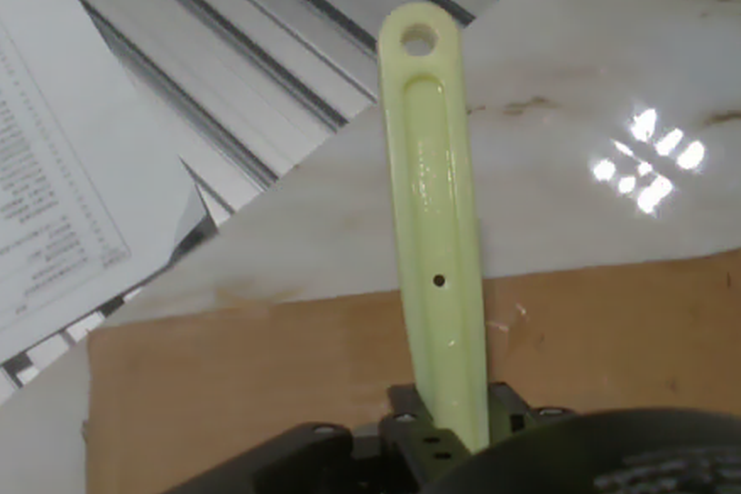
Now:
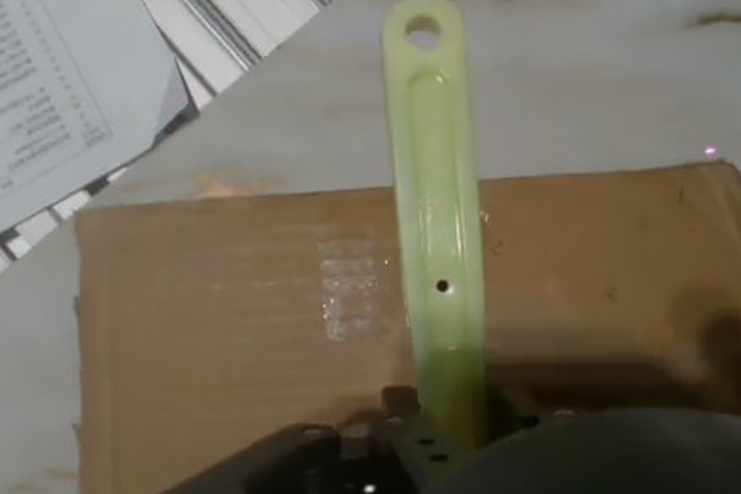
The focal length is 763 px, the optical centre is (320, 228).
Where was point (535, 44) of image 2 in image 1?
[549, 149]
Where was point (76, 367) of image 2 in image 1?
out of view
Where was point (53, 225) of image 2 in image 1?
[65, 348]
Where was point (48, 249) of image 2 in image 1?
[58, 371]
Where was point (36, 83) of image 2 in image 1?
[58, 213]
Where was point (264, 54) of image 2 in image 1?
[282, 175]
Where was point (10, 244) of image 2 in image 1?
[19, 373]
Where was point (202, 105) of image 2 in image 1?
[220, 223]
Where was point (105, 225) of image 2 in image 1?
[118, 343]
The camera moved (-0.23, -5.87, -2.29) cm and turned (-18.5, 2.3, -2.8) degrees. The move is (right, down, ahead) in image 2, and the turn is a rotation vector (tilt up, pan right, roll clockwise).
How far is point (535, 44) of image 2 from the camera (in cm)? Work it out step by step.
In image 1: (549, 149)
Lens distortion: small
Without the rotation = (549, 149) rotated by (18.5, -2.3, 2.8) degrees = (545, -104)
Parallax in y = -104 - 44 = -148 px
Pixels from centre = -104 - 228 = -332 px
Depth = (focal length * move down - pixels from centre * move ahead) / parallax = (763 * (-5.87) - (-332) * (-2.29)) / (-148) = (-4478.81 - 760.28) / (-148) = -5239.09 / (-148) = 35.4 cm
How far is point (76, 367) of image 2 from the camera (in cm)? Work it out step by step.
In image 1: out of view, so can't triangulate
Depth: about 33.2 cm
